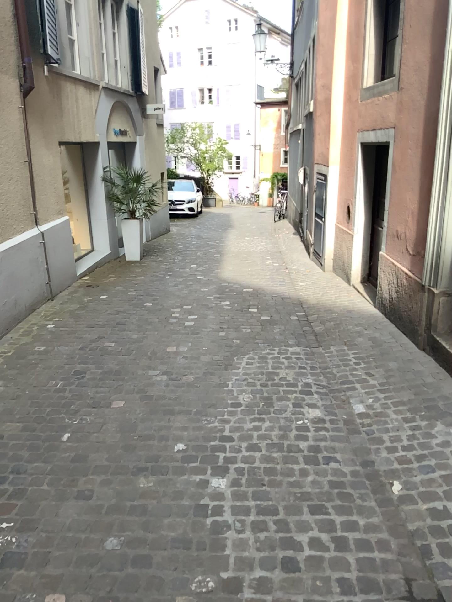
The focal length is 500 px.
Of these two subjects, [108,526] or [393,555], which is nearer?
[393,555]

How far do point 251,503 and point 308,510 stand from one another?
0.85ft

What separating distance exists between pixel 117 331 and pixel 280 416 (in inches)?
82.6

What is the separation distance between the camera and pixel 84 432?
2918 mm

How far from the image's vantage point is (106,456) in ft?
8.81

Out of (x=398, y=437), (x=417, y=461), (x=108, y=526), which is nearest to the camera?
(x=108, y=526)

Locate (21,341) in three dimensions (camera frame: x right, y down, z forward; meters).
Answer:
(-1.79, 0.41, 4.39)

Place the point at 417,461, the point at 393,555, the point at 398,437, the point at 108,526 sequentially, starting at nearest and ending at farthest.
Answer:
the point at 393,555 < the point at 108,526 < the point at 417,461 < the point at 398,437

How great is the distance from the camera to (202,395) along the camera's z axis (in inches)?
135

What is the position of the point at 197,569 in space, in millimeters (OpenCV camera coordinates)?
(-106, 1071, 1945)

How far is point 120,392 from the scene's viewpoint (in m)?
3.44

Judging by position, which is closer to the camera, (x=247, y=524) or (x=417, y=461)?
(x=247, y=524)

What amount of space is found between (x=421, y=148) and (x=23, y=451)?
346 cm

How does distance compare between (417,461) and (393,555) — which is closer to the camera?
(393,555)

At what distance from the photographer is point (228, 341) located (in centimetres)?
447

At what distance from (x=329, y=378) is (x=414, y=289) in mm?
1031

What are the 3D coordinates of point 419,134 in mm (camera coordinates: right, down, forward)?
(1492, -1234, 3840)

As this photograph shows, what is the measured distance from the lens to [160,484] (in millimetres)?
2459

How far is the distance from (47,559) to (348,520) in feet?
4.18

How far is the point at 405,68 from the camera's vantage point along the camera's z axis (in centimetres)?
389

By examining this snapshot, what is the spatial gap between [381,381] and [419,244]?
114 cm

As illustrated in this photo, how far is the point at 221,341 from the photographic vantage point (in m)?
4.47

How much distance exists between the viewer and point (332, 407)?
323cm
